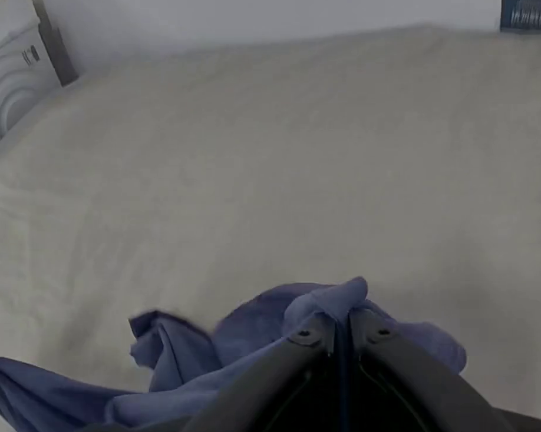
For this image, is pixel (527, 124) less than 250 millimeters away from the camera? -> no
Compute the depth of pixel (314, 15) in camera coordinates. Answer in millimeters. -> About 875 millimeters from the camera.
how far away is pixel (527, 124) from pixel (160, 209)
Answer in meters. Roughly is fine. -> About 0.55 meters apart.
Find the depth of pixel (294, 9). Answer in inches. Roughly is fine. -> It's roughly 35 inches from the lens.
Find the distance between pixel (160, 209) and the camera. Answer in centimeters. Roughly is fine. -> Depth: 47 centimeters.
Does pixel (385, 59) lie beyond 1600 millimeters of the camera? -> no
